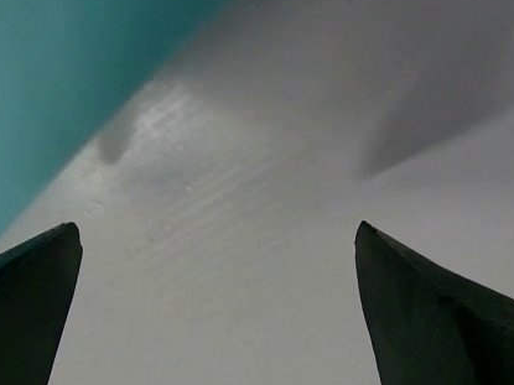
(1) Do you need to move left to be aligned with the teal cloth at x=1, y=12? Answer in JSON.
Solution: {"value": true}
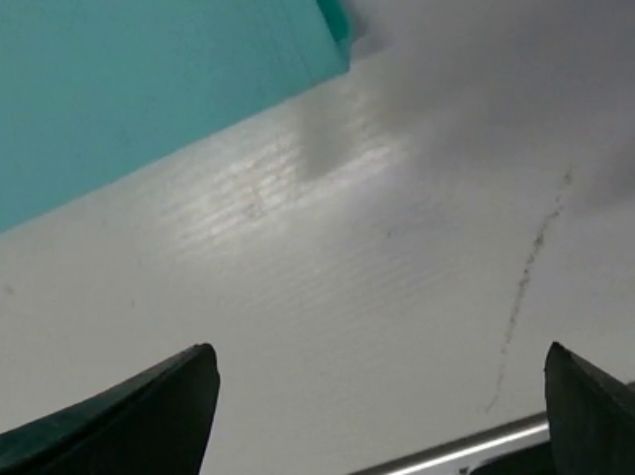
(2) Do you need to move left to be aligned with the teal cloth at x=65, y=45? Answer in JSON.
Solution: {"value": true}
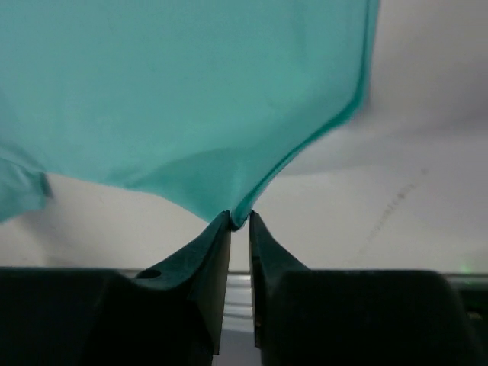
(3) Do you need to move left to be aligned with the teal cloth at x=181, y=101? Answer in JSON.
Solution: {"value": true}
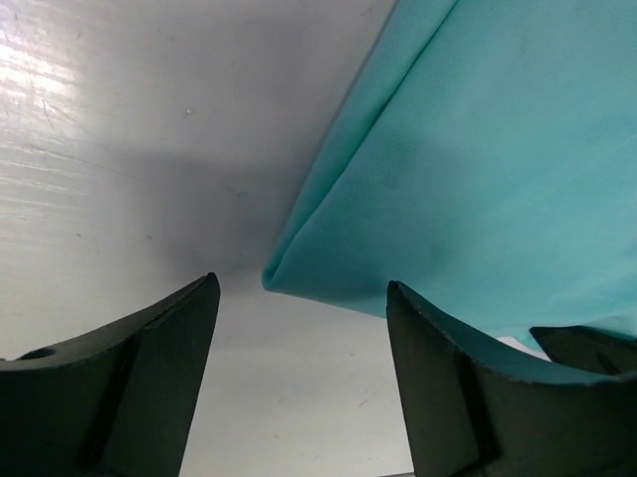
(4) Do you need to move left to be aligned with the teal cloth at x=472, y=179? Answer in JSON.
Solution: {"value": false}
